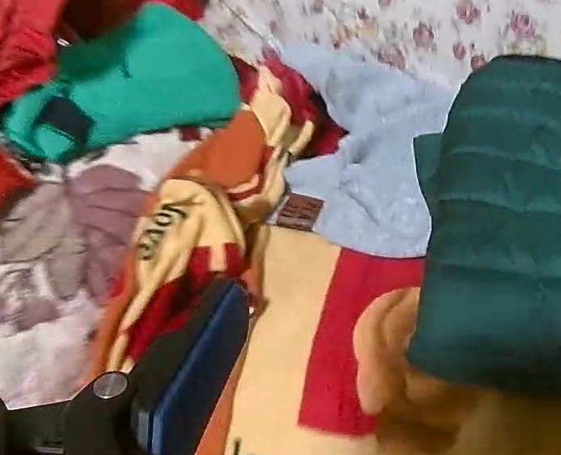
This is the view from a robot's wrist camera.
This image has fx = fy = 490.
Question: Where along the depth axis is the spot at pixel 539,20, counting from the camera? Measure in cm.
Answer: 42.9

Question: Compared with the spot at pixel 198,291, is the spot at pixel 212,91 closer to the camera?
Answer: no

Question: Give me the depth of the spot at pixel 248,168. Measure in cm.
Answer: 45.2

Question: From this vantage point, how far off is the spot at pixel 310,249? Measure in cm.
Answer: 40.8

Question: Distance of the spot at pixel 419,127 from the lens? Measure in cm.
Answer: 44.7

